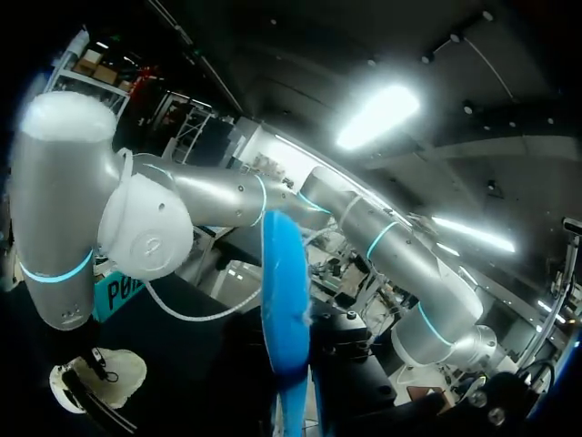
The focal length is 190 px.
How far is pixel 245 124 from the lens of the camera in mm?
3605

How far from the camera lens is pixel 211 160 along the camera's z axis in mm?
1569

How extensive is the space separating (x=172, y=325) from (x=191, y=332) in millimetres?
75

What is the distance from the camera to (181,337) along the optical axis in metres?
0.486

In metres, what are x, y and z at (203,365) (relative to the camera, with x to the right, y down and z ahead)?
(-0.281, 0.472, 0.429)

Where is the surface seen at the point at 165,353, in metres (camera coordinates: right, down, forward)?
(-0.385, 0.416, 0.378)

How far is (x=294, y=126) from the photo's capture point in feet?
11.373

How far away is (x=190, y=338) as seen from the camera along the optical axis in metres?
0.509

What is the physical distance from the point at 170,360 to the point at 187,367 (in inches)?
2.25

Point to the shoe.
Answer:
(130, 366)

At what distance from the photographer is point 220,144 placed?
1560 millimetres

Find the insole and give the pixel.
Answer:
(284, 310)

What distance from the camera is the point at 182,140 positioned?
2.994 metres

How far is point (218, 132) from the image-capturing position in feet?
5.103
